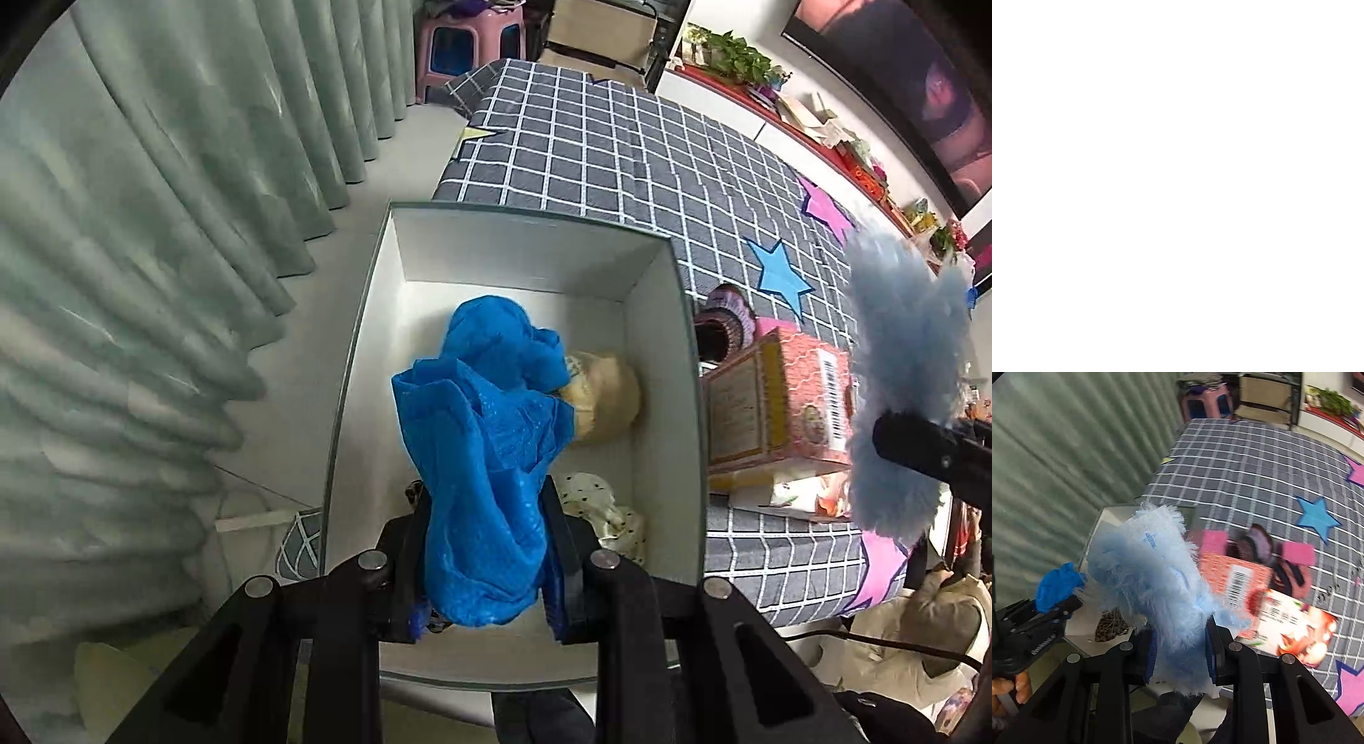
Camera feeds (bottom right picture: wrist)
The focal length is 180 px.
hey which is further back, the dark slipper at x=1259, y=543 or the checked tabletop at x=1251, y=466
[A] the checked tabletop [B] the dark slipper
A
What's the depth to the red carton at x=1236, y=575?
[A] 17.4cm [B] 5.9cm [C] 10.1cm
A
Is it more than 32cm from the camera to the printed packet at x=1294, y=626?
[A] Yes [B] No
B
What's the as-the-crow-flies distance from the dark slipper at x=1259, y=543 to the leopard-print cloth at x=1111, y=626?
[A] 70.4cm [B] 32.0cm
B
Which is at less depth: the spot at pixel x=1316, y=484 or the spot at pixel x=1079, y=440?
[A] the spot at pixel x=1079, y=440 [B] the spot at pixel x=1316, y=484
B
Estimate the camera's range to the leopard-print cloth at x=1111, y=626.
[A] 89.5cm [B] 53.1cm [C] 151.1cm [D] 31.4cm
D
If I'm looking through this camera, how far away is the spot at pixel x=1238, y=545?
[A] 28.3cm [B] 16.2cm
A
So how far away from us is the spot at pixel x=1093, y=619 in this picture?
[A] 33.2cm [B] 153.0cm [C] 71.2cm [D] 15.4cm
A
